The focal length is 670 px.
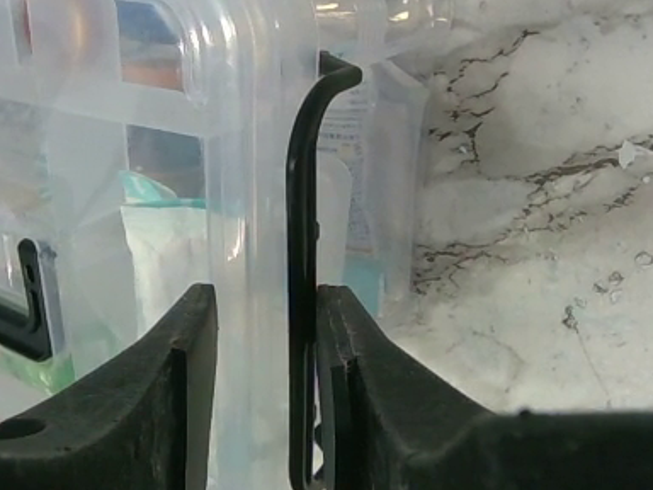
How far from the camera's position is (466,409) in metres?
0.082

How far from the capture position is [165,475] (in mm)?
84

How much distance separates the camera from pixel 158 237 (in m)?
0.161

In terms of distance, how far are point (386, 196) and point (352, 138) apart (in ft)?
0.109

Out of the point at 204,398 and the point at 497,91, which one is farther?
the point at 497,91

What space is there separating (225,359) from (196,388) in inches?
2.05

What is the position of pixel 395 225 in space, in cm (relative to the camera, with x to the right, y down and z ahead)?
(2.6, -0.8, 25.3)

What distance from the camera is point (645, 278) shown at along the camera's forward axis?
0.770 feet

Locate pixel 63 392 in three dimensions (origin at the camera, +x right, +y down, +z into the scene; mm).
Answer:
(-35, 19, 87)

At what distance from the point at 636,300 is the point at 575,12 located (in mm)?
101

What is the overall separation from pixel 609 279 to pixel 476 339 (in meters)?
0.059

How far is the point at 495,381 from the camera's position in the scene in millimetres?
280

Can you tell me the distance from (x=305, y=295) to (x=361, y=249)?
3.69 inches

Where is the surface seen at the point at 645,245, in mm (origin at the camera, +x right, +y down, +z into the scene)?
(108, 0, 231)

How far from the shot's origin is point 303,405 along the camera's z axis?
0.520 feet

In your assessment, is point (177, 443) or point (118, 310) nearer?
point (177, 443)

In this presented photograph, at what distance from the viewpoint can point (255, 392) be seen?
0.162 m

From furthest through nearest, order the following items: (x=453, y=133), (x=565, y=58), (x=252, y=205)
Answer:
1. (x=453, y=133)
2. (x=565, y=58)
3. (x=252, y=205)

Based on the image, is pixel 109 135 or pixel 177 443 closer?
pixel 177 443

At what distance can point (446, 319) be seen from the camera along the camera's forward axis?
28.1cm

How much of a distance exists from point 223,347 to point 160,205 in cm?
3.7

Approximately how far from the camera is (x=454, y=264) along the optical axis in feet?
0.884

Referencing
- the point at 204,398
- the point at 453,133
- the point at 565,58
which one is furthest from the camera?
the point at 453,133
